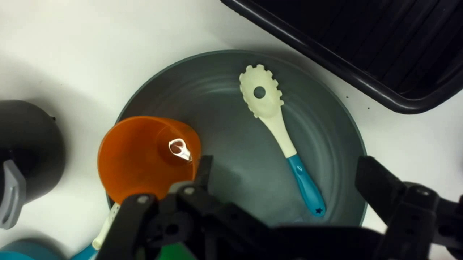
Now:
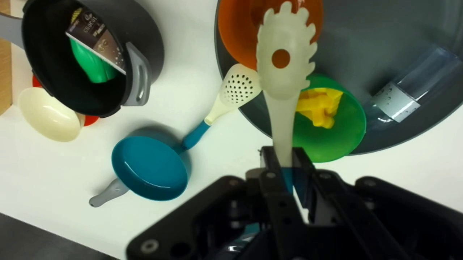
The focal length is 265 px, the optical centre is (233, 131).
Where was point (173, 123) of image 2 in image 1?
[63, 237]
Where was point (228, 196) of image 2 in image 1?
on the gripper
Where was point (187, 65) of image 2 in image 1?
[90, 178]
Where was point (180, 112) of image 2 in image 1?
[74, 225]
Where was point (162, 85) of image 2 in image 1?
[59, 194]
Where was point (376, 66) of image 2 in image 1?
[272, 208]
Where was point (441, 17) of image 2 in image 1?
[323, 175]
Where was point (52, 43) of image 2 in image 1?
out of view
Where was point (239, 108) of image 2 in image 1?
hidden
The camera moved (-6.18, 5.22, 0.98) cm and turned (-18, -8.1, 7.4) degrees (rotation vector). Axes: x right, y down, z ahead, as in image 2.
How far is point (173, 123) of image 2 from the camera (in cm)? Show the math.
In image 1: (63, 237)
Lens distortion: small
With the camera's turn undone = (63, 237) rotated by (18, 8.1, -7.4) degrees = (130, 160)
Disparity in x = 130 - 173 = -43 px
Pixels from centre = 130 - 233 = -103 px
Depth = (focal length * move right - pixels from centre * move ahead) / disparity = (265 * (-6.18) - (-103) * 0.98) / (-43) = (-1637.7 - (-100.94)) / (-43) = -1536.76 / (-43) = 35.7 cm
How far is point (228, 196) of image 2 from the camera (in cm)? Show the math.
In image 1: it moves with the camera, so can't triangulate
Estimated depth ~ 11.1 cm
